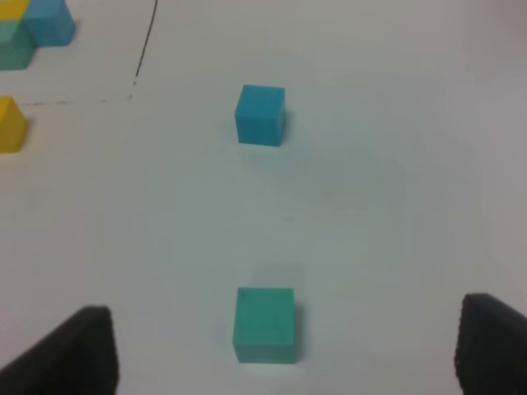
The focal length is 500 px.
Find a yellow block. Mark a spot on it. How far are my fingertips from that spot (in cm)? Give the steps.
Where the fingertips would meet: pixel (275, 323), depth ≈ 12.0 cm
Yellow block: pixel (13, 123), depth ≈ 44.7 cm
Forward = object depth − fingertip depth = 44.7 − 12.0 = 32.7 cm
Right of the fingertips ≈ -22.5 cm
Down from the fingertips ≈ -9.6 cm
Straight-line distance = √(forward² + right² + down²) = √(32.7² + (-22.5)² + (-9.6)²) = 40.8 cm
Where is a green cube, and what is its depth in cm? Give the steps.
Location: (264, 321)
Edges: (264, 288), (264, 362)
Size in the image = 362 − 288 = 74 px
True size ≈ 4.7 cm
Distance = focal length × true size ÷ size in the image = 500 × 4.7 ÷ 74 = 31.8 cm
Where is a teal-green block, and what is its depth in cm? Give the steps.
Location: (17, 47)
Edges: (17, 20), (17, 69)
Size in the image = 69 − 20 = 49 px
True size ≈ 4.8 cm
Distance = focal length × true size ÷ size in the image = 500 × 4.8 ÷ 49 = 49.0 cm
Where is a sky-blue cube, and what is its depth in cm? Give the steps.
Location: (260, 110)
Edges: (258, 144), (263, 86)
Size in the image = √((263 − 258)² + (144 − 86)²) = 58 px
True size ≈ 5.1 cm
Distance = focal length × true size ÷ size in the image = 500 × 5.1 ÷ 58 = 44.0 cm
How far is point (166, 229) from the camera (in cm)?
39.9
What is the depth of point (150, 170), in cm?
43.7
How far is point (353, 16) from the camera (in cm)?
58.1
